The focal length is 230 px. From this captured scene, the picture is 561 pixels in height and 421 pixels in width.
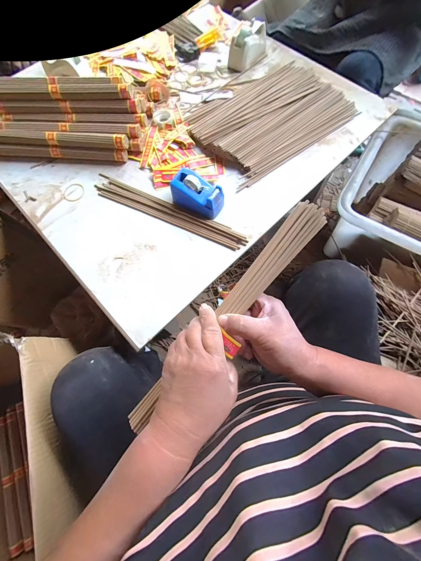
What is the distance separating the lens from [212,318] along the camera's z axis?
252mm

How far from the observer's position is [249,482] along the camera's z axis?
6.68 inches

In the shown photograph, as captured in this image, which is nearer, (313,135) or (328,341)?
(328,341)

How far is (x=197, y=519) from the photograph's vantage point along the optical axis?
0.169 m

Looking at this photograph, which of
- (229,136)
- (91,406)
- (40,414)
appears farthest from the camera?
(229,136)

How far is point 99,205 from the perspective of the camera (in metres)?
0.477

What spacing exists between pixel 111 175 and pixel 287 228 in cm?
42.4

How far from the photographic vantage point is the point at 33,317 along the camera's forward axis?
840mm

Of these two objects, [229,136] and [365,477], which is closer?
[365,477]

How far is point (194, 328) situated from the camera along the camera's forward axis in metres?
0.251

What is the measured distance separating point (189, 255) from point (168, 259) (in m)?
0.042

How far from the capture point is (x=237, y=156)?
1.597 feet

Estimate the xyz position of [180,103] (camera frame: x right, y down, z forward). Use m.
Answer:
(-0.073, -0.435, 0.566)

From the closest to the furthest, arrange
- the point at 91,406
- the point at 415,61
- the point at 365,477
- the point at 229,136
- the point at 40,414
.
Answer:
the point at 365,477
the point at 91,406
the point at 40,414
the point at 229,136
the point at 415,61

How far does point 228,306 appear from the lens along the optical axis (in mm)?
257

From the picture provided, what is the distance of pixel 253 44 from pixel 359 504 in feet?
2.806

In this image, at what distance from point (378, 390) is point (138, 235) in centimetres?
43.1

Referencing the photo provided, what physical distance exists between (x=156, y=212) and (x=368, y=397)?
43.6cm

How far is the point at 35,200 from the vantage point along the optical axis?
0.490m

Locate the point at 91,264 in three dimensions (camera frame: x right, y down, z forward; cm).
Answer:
(-22.4, -3.1, 43.6)

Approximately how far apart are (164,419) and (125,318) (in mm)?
226

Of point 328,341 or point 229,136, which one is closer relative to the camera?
point 328,341

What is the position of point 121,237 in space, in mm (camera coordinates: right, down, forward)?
(-173, -83, 450)
